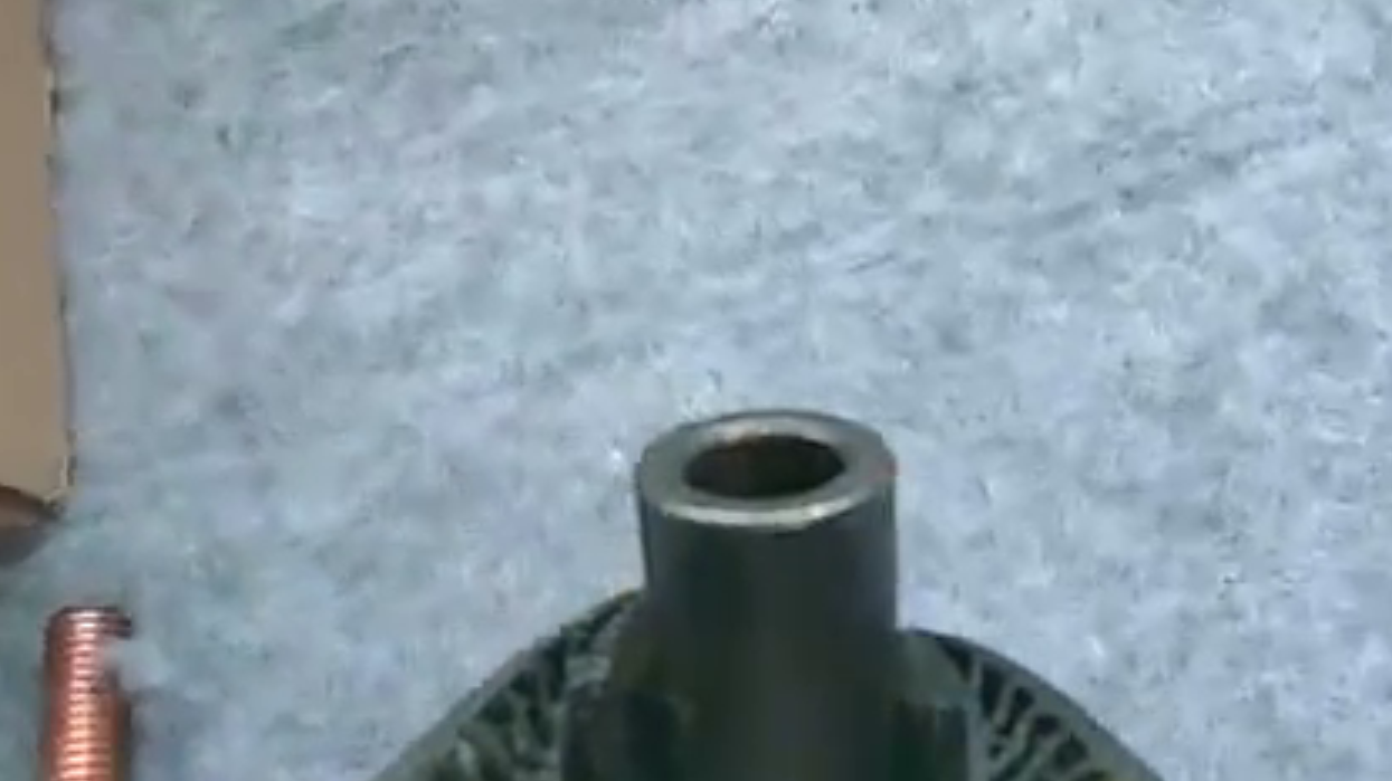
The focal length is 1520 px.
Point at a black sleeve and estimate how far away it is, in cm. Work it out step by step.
Pixel: (763, 651)
Endpoints: (618, 668), (900, 668)
Size in the image = 900 - 618 = 282 px
Real size ~ 2.1 cm
Depth = focal length * real size / size in the image = 1520 * 2.1 / 282 = 11.3 cm
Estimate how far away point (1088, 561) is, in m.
0.177
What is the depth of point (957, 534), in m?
0.180
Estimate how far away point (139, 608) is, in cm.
19.1
